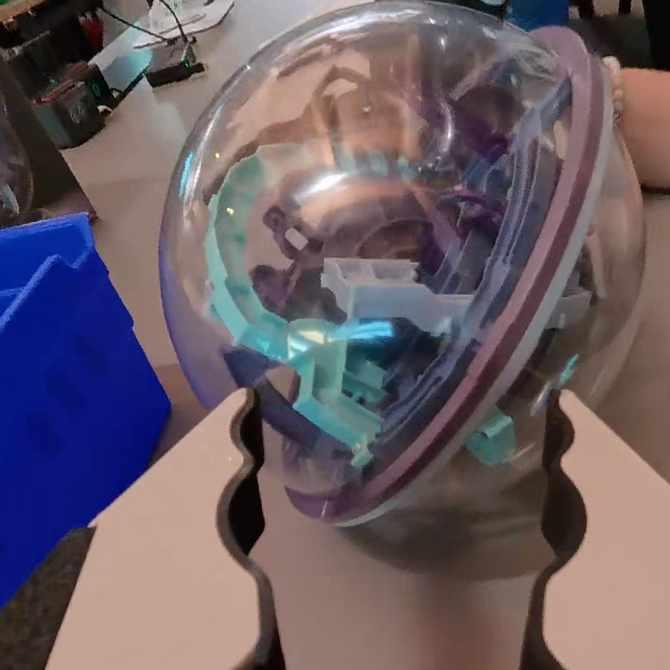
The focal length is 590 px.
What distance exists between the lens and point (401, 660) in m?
0.178

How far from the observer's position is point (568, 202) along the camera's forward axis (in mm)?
126

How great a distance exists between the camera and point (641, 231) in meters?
0.162

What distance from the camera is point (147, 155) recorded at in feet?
2.317

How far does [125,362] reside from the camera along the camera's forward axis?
292mm

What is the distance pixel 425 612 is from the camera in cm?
18.9

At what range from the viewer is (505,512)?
0.212 m

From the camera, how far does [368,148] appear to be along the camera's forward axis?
158mm

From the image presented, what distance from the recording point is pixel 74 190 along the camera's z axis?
56.8 cm
